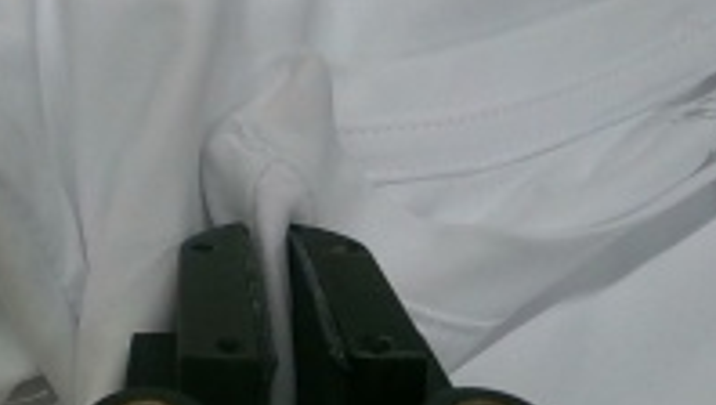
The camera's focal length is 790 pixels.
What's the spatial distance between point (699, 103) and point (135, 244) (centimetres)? Somewhere around 11.2 cm.
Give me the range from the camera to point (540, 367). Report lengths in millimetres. 107 mm from the camera.
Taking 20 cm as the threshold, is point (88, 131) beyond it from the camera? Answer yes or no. no
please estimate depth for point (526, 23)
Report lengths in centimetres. Depth: 16.1 cm.
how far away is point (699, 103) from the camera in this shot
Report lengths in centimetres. Point (699, 103) sits about 16.1 cm away.
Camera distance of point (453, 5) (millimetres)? 153 mm.
